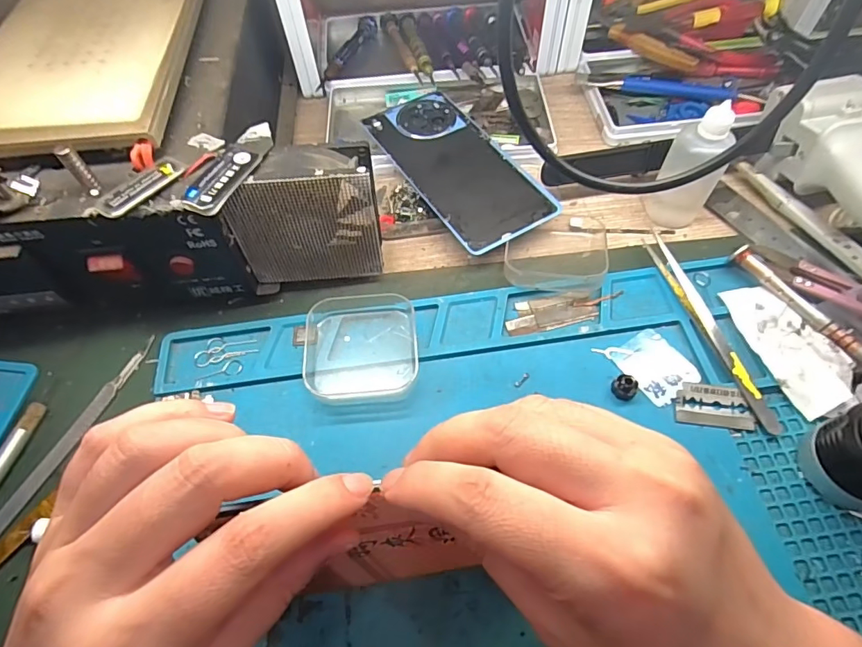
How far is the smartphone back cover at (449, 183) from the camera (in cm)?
34.5
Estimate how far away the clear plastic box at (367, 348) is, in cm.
28.0
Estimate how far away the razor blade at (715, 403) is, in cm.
25.8
